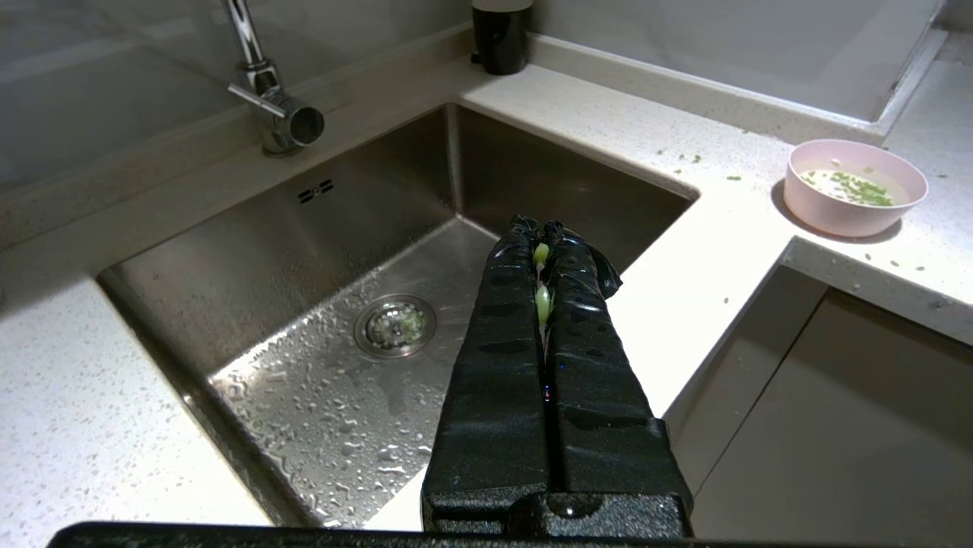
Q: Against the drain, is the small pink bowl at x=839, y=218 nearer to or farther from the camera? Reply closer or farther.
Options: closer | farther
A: closer
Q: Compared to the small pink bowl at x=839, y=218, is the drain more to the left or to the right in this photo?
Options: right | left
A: left
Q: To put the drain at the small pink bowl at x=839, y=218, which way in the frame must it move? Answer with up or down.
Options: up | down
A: up
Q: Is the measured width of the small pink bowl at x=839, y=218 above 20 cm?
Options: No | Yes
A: No
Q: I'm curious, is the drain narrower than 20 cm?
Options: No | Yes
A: Yes
